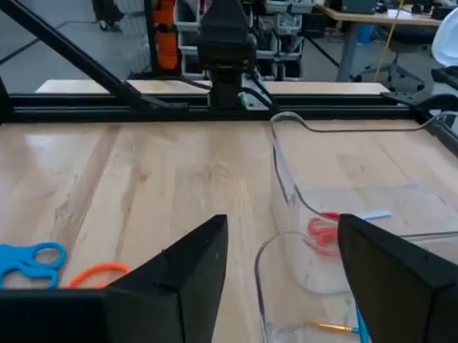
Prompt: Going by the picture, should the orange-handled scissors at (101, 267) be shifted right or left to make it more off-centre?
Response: Left.

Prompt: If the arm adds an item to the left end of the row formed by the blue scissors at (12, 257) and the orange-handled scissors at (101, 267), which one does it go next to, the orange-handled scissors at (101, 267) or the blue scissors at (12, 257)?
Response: The blue scissors.

